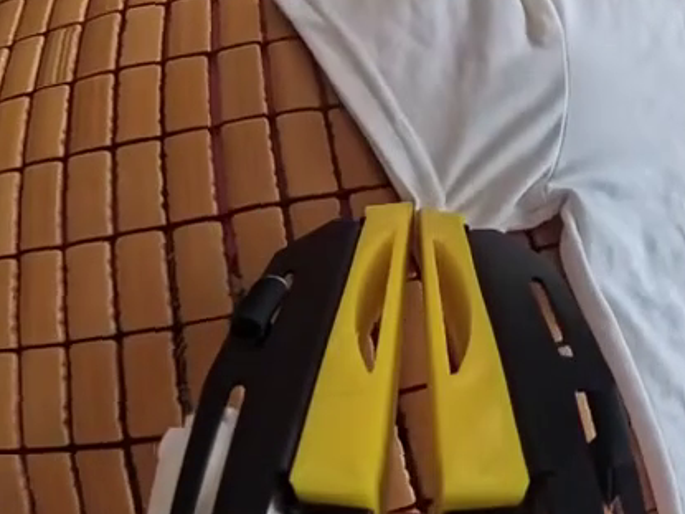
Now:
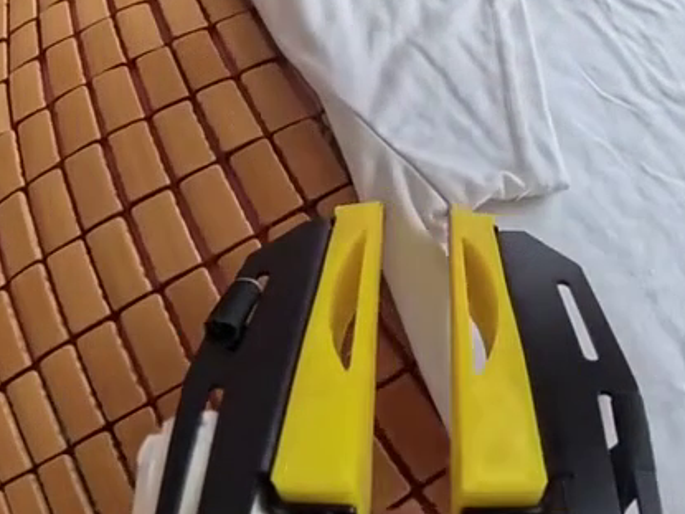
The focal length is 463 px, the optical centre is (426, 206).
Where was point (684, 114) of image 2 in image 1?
out of view
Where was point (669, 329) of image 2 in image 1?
out of view
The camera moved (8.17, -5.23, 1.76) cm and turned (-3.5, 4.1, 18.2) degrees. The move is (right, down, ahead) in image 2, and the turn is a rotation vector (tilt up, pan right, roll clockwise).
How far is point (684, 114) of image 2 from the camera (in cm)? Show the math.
In image 1: out of view, so can't triangulate
Depth ≈ 23.6 cm
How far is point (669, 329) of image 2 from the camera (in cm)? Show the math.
In image 1: out of view, so can't triangulate
Depth ≈ 18.6 cm
